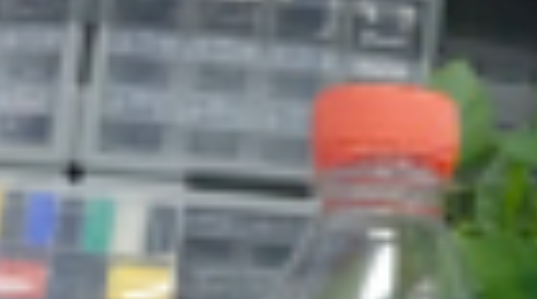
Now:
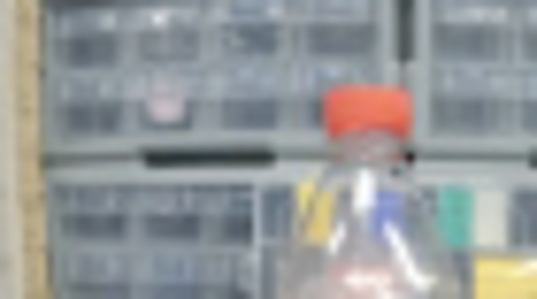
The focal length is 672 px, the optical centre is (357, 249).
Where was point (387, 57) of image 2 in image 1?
[67, 81]
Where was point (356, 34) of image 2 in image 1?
[46, 60]
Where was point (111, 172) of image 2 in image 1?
out of view
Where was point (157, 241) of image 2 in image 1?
out of view
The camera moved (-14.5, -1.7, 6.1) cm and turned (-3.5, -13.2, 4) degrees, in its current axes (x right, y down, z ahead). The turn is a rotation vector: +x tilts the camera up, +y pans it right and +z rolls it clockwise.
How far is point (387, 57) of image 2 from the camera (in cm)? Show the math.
In image 1: (67, 81)
Lens distortion: too large to triangulate
Depth ≈ 46.0 cm
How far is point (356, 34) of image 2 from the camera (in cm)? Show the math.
In image 1: (46, 60)
Lens distortion: too large to triangulate
Depth ≈ 46.1 cm
